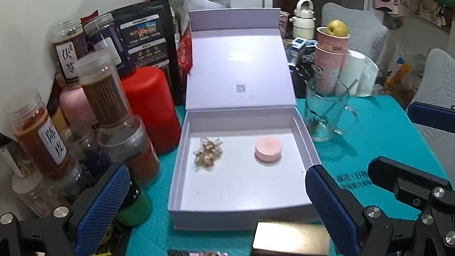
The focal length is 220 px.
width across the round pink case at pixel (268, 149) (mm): 51
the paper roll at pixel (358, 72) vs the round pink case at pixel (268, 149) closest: round pink case
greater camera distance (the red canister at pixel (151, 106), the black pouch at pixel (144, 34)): black pouch
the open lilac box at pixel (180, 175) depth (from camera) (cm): 34
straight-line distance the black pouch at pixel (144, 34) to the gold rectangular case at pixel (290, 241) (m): 0.44
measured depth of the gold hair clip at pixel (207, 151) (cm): 39
